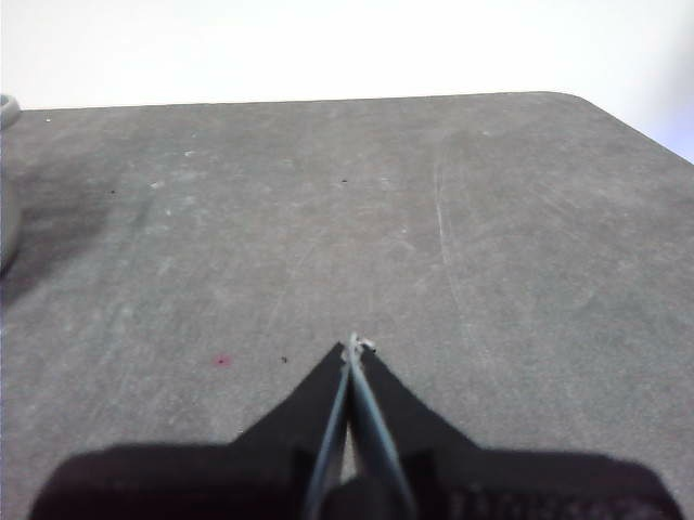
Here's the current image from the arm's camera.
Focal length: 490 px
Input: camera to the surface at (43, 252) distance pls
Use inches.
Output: Its depth is about 15.2 in.
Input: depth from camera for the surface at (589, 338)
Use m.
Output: About 0.305 m from the camera.
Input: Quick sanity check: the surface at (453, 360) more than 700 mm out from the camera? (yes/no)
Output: no
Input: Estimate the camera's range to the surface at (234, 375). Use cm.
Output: I'd say 28.1 cm.
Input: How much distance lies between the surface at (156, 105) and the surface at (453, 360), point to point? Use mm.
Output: It's about 608 mm.
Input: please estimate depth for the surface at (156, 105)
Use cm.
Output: Depth: 70.6 cm.
